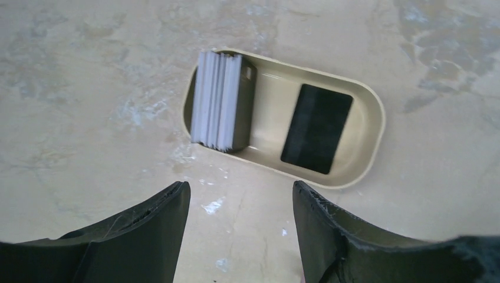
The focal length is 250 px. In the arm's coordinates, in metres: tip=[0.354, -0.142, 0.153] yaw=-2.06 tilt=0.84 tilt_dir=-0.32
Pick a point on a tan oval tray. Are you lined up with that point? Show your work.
Tan oval tray: pixel (368, 112)
Going straight down, the gripper lands at: (264, 168)
Offset right in the picture: about 0.102 m
Offset up in the picture: about 0.057 m
Picture right, in the arm's axes = (cos(yaw), sin(yaw)) = (cos(-2.06), sin(-2.06)) = (-0.470, -0.883)
Picture up, in the arm's axes = (-sin(yaw), cos(yaw)) = (0.883, -0.470)
Move = offset right * picture right + offset up * picture up = 0.102 * (-0.470, -0.883) + 0.057 * (0.883, -0.470) = (0.002, -0.117) m
Goal = tip + move = (0.354, -0.142) + (0.002, -0.117) = (0.356, -0.259) m
Distance to move = sqrt(0.002^2 + (-0.117)^2) = 0.117 m
Lined up (within 0.02 m)? 0.117 >= 0.02, so no
